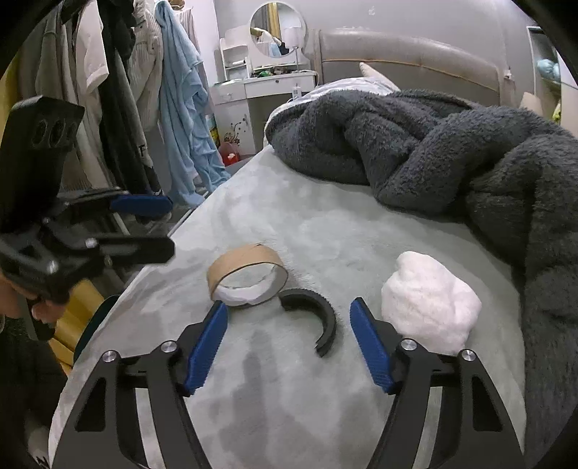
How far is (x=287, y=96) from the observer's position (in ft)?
4.48

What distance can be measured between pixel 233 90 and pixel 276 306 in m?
1.63

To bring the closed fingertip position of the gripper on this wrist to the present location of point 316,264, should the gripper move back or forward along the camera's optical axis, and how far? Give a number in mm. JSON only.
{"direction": "forward", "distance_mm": 58}

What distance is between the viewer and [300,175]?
1.094 ft

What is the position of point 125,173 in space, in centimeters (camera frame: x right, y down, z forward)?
(-48.1, -20.5, 49.7)

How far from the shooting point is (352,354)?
0.12 metres

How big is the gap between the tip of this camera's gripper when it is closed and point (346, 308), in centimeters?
4.6

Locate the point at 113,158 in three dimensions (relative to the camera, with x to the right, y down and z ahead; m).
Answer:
(-0.516, -0.248, 0.464)

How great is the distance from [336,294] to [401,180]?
0.502ft

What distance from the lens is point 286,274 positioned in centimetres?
16.3

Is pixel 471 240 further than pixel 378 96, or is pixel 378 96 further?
pixel 378 96

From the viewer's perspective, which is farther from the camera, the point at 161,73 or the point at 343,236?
the point at 161,73

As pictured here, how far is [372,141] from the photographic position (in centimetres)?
23.2

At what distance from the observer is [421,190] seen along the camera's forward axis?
0.21 metres

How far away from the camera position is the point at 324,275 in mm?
177

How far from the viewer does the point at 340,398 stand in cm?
10.2

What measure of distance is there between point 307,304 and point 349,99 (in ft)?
0.80

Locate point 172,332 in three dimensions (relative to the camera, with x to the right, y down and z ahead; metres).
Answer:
(-0.090, 0.069, 0.145)

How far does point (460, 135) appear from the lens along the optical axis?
0.15m

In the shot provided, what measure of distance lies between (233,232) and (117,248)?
5.83 inches

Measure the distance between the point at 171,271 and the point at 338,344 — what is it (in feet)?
0.56

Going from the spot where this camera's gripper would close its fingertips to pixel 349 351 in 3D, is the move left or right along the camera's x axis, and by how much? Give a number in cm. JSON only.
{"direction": "right", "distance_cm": 3.7}

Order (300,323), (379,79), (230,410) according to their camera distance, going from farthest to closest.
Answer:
(379,79) > (300,323) > (230,410)

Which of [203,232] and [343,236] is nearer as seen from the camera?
[343,236]

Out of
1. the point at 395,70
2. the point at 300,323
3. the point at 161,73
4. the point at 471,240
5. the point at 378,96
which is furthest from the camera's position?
the point at 395,70

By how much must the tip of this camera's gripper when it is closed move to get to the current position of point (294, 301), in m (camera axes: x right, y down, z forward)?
(0.003, 0.004, 0.023)
